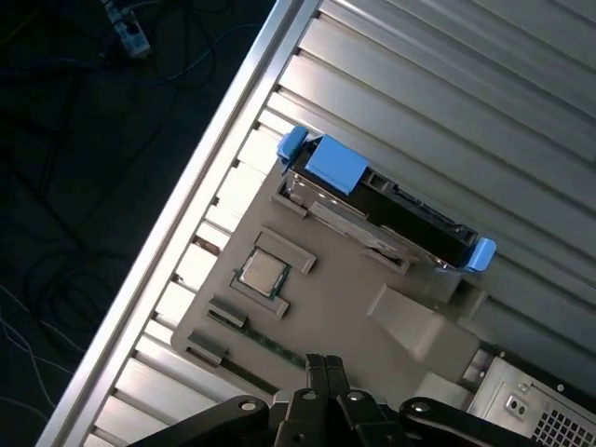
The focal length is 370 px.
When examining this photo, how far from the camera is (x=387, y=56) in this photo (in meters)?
0.344

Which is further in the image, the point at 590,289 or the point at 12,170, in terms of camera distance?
the point at 12,170

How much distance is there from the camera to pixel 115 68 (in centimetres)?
114.8

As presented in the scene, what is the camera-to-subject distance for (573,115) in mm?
349

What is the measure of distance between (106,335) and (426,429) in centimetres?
31.8

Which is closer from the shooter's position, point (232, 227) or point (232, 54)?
point (232, 227)

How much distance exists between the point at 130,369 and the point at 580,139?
477mm

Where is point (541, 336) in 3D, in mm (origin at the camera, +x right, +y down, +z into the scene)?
(232, 103, 347)

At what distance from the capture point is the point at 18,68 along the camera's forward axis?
3.712 ft

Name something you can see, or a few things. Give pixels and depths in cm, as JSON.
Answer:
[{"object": "small processor chip", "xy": [262, 273], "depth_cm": 32.4}, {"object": "disk", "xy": [391, 212], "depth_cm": 18.7}, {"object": "grey fixture plate", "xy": [335, 297], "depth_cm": 33.5}]

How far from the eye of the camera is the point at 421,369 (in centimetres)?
33.9

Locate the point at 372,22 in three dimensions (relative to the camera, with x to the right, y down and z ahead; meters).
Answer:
(0.071, -0.194, 0.344)

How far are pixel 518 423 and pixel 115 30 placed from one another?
1.362 metres

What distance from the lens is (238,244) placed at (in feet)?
1.090

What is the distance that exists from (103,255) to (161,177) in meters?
0.305

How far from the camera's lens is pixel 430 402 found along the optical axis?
107 millimetres

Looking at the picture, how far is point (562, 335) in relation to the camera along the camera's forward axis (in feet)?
1.138

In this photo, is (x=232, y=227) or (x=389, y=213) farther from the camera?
(x=232, y=227)
